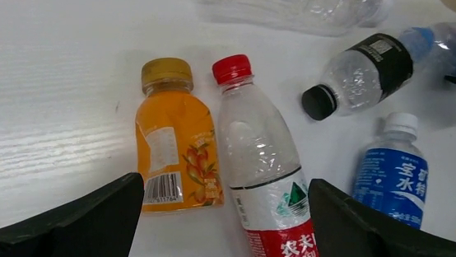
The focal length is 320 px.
If the photo is cropped starting at the lower edge, would the dark-labelled bottle seen at x=367, y=71 be removed before the blue-labelled bottle seen at x=389, y=183?
1: no
2: yes
-> 1
To widen the gap between the dark-labelled bottle seen at x=367, y=71 and the red-labelled bottle seen at x=264, y=184 by moving only the dark-labelled bottle seen at x=367, y=71, should it be shoved right or left in the image?
1: right
2: left
-> 1
Someone behind the camera has a finger on the red-labelled bottle seen at x=264, y=184. Should I tell them to slide it right or left to reach the dark-labelled bottle seen at x=367, y=71?
1: right
2: left
-> 1
If one arm comes in from the left edge of the photo and another from the right, which arm is farther from the blue-labelled bottle seen at x=389, y=183, left or right?
1: left
2: right
-> 1
Which of the gripper's sides, left or right, faces the blue-labelled bottle seen at x=389, y=183 from the wrist camera's view?
1: right
2: left
-> 1
Suppose the photo is turned upside down. Does the red-labelled bottle seen at x=264, y=184 end up nearer the top than the dark-labelled bottle seen at x=367, y=71?
1: yes
2: no
-> 1
